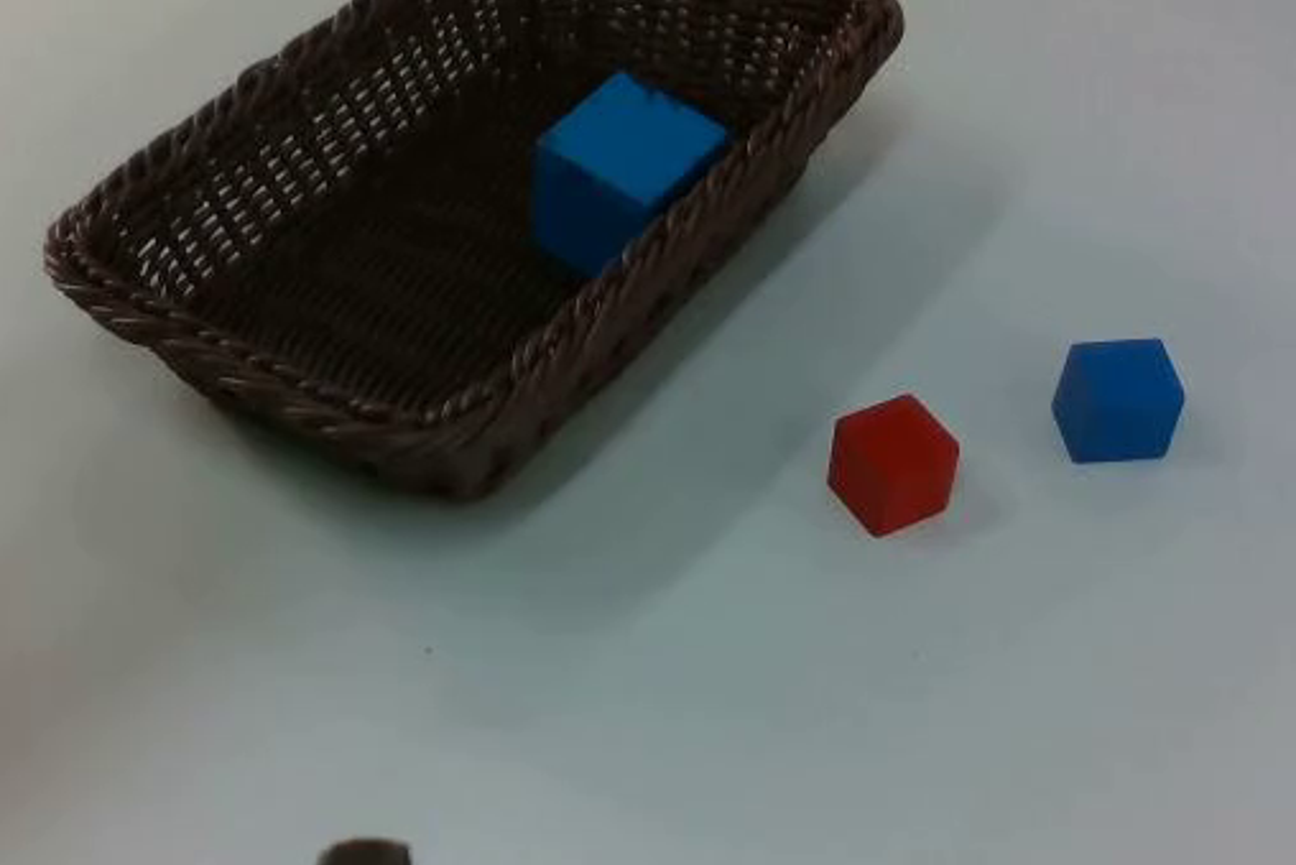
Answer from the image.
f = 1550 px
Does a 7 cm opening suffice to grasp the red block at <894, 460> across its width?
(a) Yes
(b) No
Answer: a
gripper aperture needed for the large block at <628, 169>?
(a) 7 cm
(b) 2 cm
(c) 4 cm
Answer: a
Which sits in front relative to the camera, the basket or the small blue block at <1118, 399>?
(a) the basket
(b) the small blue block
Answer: b
